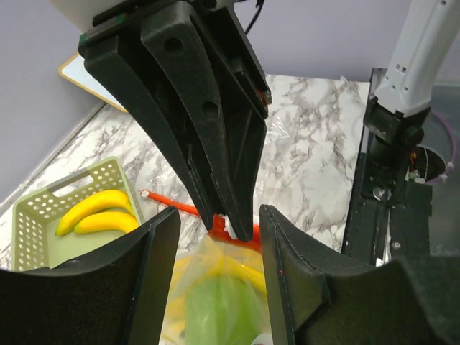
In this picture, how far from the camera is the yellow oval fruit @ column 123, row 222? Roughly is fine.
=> 20 inches
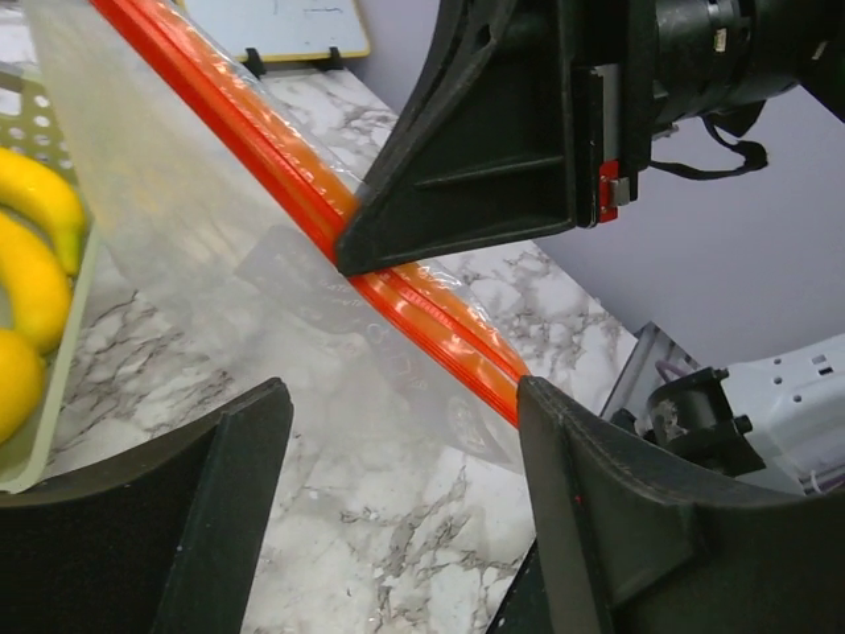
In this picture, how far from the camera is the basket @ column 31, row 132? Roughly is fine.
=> 14 inches
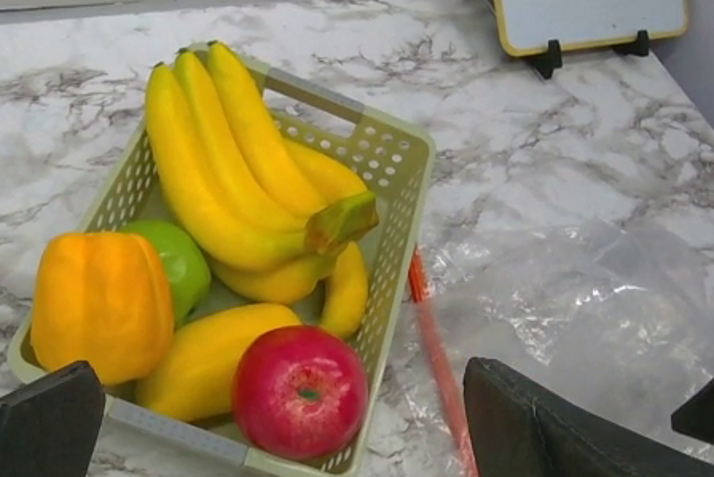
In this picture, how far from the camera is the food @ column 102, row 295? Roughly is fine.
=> 13 inches
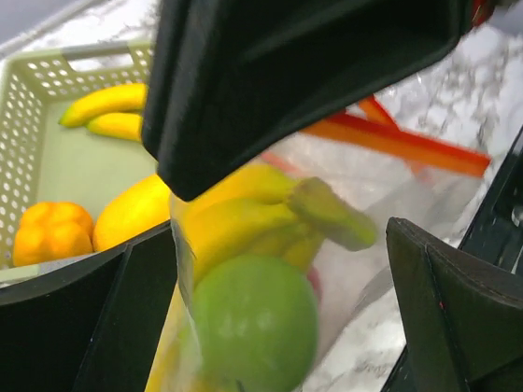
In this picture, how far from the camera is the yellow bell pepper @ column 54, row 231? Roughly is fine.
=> 14 inches
